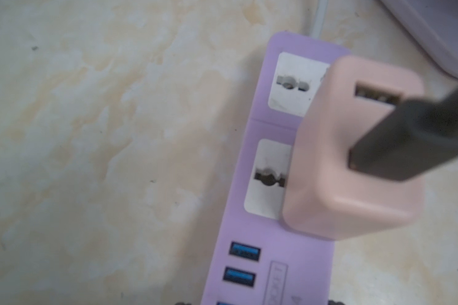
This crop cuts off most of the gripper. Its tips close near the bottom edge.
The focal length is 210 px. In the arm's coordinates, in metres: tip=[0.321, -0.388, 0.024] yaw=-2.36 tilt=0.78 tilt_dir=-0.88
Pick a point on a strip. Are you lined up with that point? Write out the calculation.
Strip: at (302, 276)
Where the gripper would land if lowered vertically: (248, 300)
Gap right in the picture ≈ 0.019 m
Gap up in the picture ≈ 0.011 m
Picture right, in the arm's axes = (cos(yaw), sin(yaw)) = (cos(-2.36), sin(-2.36)) = (-0.710, -0.704)
Picture up, in the arm's axes = (-sin(yaw), cos(yaw)) = (0.704, -0.710)
Move = gap right × picture right + gap up × picture up = 0.019 × (-0.710, -0.704) + 0.011 × (0.704, -0.710) = (-0.006, -0.021) m
Goal = tip + move = (0.321, -0.388) + (-0.006, -0.021) = (0.315, -0.409) m
Length of the move = √((-0.006)² + (-0.021)²) = 0.022 m
Lined up (within 0.02 m)? 0.022 ≥ 0.02, so no
